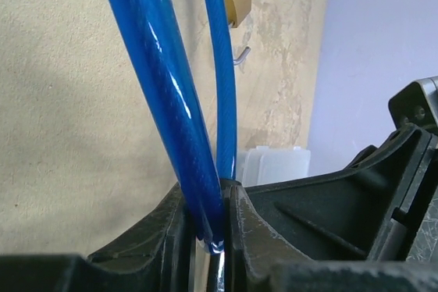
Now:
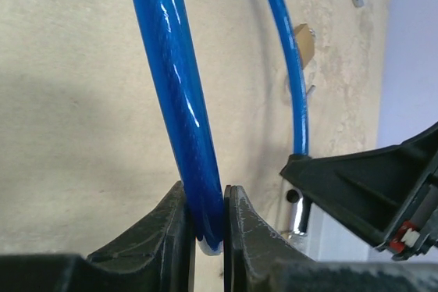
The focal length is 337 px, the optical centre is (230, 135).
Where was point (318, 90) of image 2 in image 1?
[254, 53]
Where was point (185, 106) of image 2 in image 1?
moved
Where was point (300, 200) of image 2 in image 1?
hidden
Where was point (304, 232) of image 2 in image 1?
hidden
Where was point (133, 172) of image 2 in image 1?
out of view
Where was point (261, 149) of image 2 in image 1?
hidden
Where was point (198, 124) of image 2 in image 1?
moved
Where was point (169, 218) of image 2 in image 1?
on the gripper
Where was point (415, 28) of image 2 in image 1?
out of view
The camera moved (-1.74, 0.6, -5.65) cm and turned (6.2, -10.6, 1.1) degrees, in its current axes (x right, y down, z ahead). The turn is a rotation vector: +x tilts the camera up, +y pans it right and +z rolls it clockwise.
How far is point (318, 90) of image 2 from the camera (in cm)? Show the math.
Same point in image 1: (254, 53)
Lens distortion: small
With the camera's turn undone = (254, 53) rotated by (-6.2, 10.6, -1.1) degrees = (316, 88)
Shift in x = 316 - 318 = -2 px, too small to triangulate
Depth ≈ 40.6 cm
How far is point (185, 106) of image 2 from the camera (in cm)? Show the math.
Same point in image 1: it moved, so can't triangulate
Depth ≈ 8.4 cm
